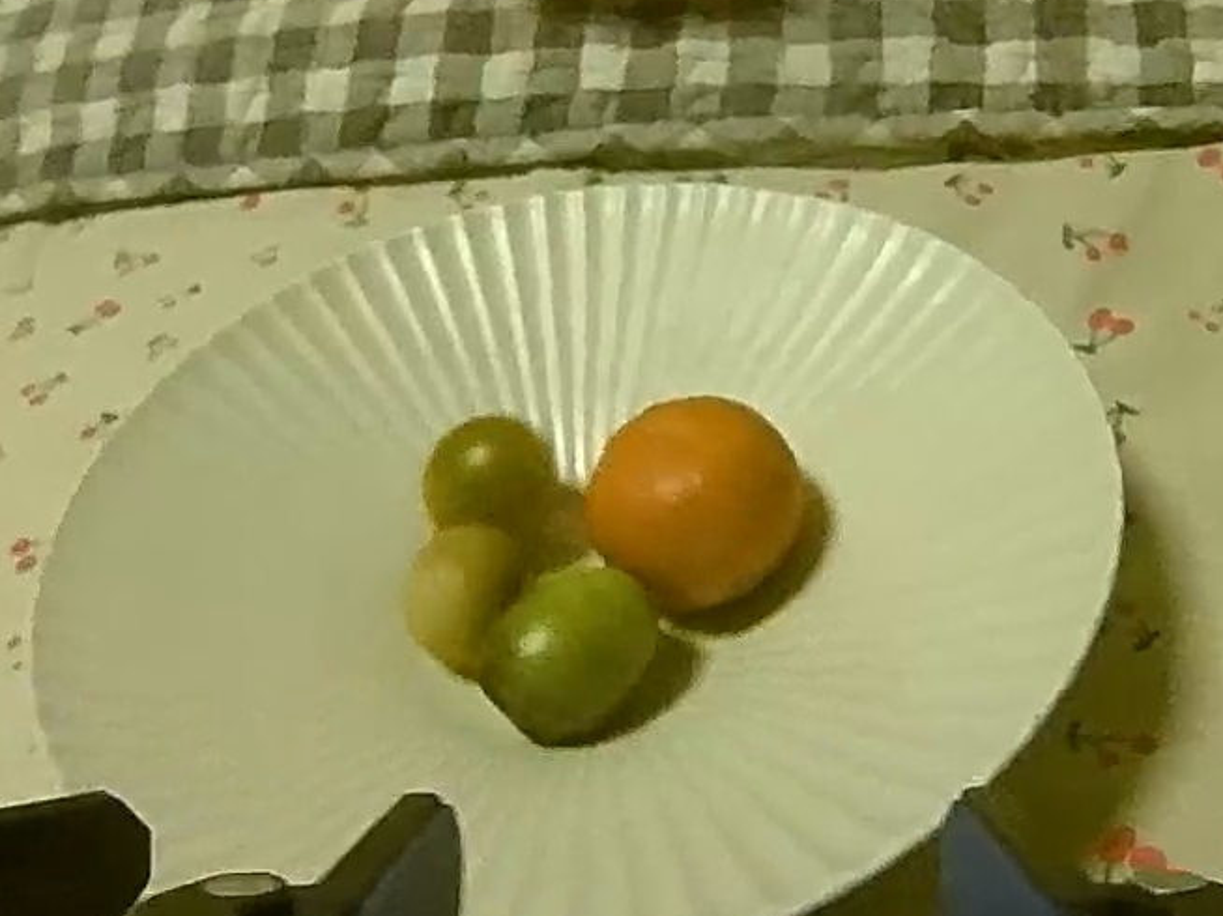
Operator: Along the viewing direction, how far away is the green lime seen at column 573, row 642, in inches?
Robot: 10 in.
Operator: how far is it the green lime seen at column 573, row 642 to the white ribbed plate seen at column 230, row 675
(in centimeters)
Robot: 7 cm.
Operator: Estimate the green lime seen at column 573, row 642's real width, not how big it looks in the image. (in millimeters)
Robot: 34 mm.
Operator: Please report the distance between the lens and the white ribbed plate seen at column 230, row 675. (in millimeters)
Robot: 260 mm.
